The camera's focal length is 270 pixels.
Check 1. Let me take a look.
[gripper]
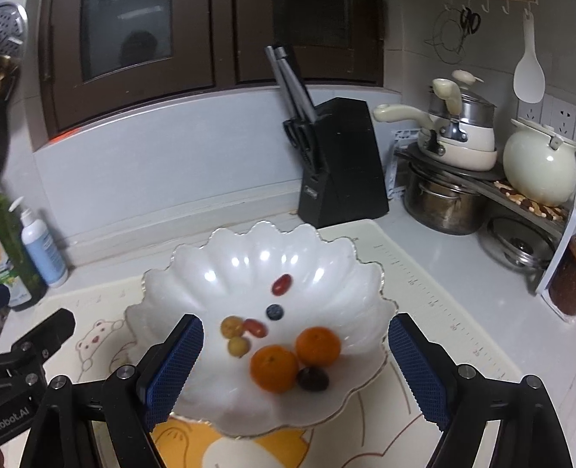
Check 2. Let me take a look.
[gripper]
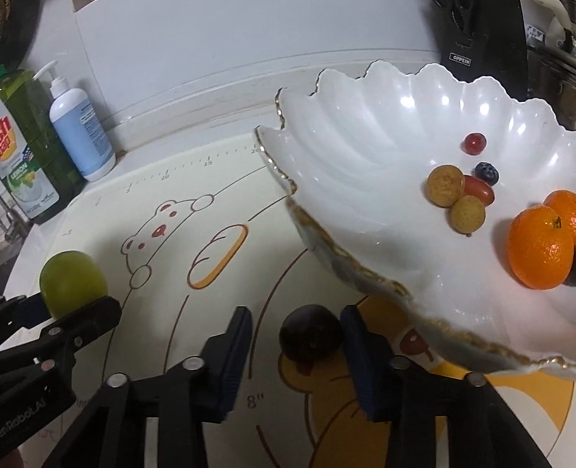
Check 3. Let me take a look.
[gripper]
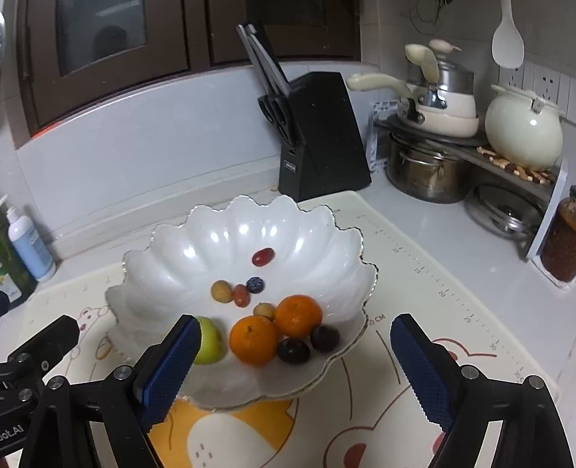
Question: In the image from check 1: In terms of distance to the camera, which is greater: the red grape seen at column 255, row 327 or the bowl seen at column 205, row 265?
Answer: The bowl is further.

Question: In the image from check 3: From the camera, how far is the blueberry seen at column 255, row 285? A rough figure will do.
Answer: It's about 305 mm away.

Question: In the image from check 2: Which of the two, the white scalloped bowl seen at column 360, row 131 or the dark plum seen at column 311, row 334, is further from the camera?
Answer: Probably the white scalloped bowl.

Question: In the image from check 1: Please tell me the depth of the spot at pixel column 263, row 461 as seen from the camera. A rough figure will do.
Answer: That's 174 mm.

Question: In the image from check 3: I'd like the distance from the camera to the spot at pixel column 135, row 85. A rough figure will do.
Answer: It's roughly 390 mm from the lens.

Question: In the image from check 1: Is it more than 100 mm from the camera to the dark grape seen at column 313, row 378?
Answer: Yes

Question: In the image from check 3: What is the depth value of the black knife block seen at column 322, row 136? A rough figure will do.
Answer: Close to 412 mm.

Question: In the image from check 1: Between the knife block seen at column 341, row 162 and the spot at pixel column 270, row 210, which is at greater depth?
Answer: I'd go with the spot at pixel column 270, row 210.

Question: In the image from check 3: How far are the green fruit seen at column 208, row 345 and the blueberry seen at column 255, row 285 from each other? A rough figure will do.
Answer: roughly 97 mm

